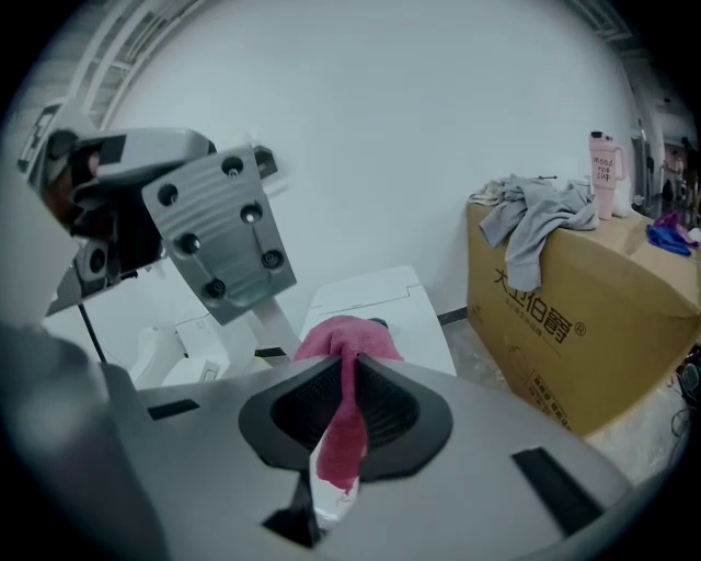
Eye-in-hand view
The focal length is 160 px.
Input: which is deeper the surface at 395,329 or the surface at 301,315
Output: The surface at 301,315
Input: which is deeper the surface at 333,263 or the surface at 332,190
Output: The surface at 333,263
Input: which is deeper the surface at 431,267 or the surface at 395,388
Output: The surface at 431,267
